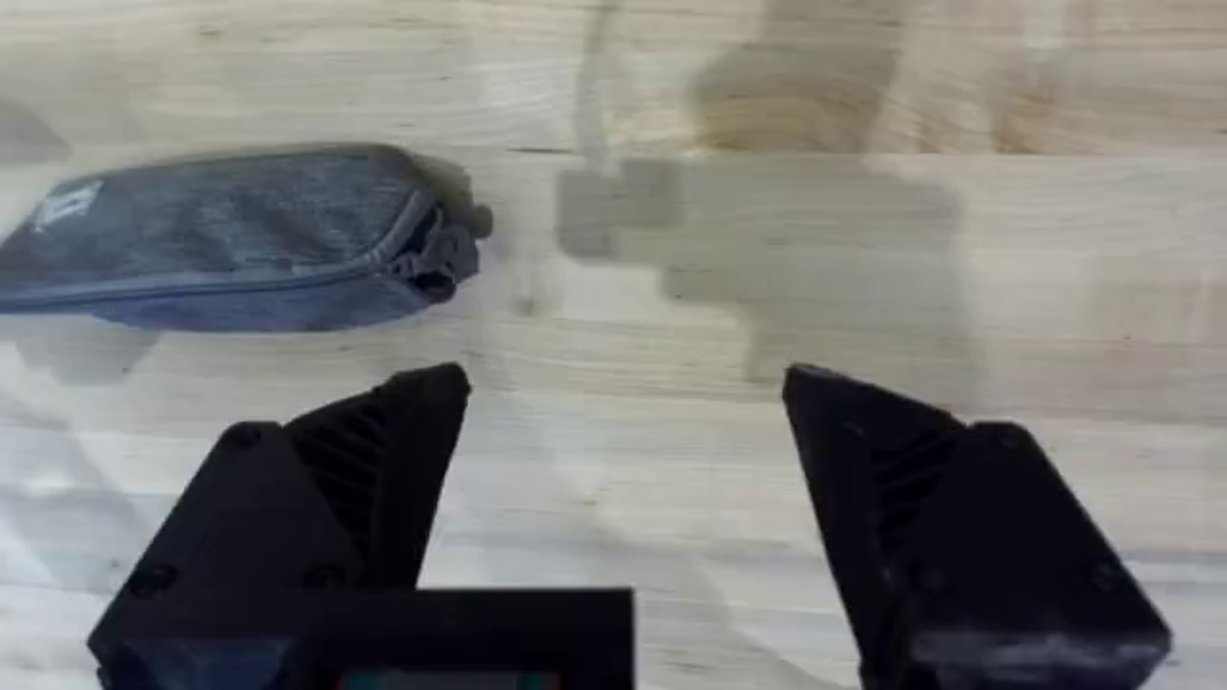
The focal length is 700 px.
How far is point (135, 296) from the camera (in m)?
0.308
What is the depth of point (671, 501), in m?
0.421
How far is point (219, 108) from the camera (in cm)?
36.6
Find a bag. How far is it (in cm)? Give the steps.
Location: (309, 240)
Edges: (226, 160), (243, 330)
Apparent span = √((243 − 226)² + (330 − 160)²) = 171 px
True span ≈ 8.2 cm
Distance from the camera = focal length × true span ÷ apparent span = 700 × 8.2 ÷ 171 = 33.6 cm
